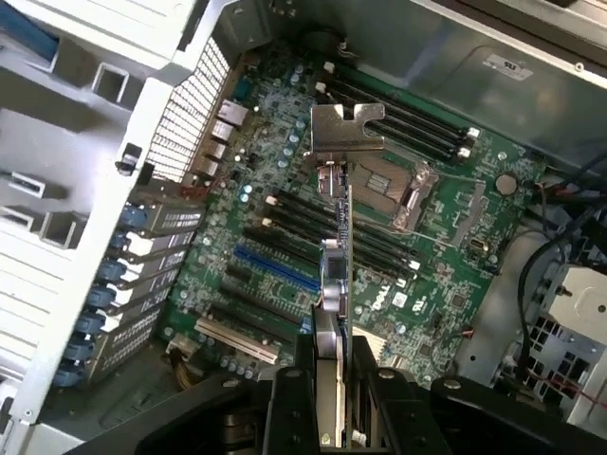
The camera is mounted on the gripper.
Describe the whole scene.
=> A wrist or gripper camera looks down into an open metal computer case with a green circuit board inside. Black jaws at the bottom hold a card with a metal bracket edge-on above the board. Black and blue slots, a row of blue latches on the left and dark cables on the right are also visible.
Less than 670 millimetres from the camera: is that where the motherboard at 446,284 is? Answer yes or no.
=> Yes
how far between the spot at 335,275 and the motherboard at 446,284
(in millimeters)
=> ~257 millimetres
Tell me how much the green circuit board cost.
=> Can't tell from the photo
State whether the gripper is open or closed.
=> Closed on a card
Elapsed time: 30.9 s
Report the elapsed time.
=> 30.9 s
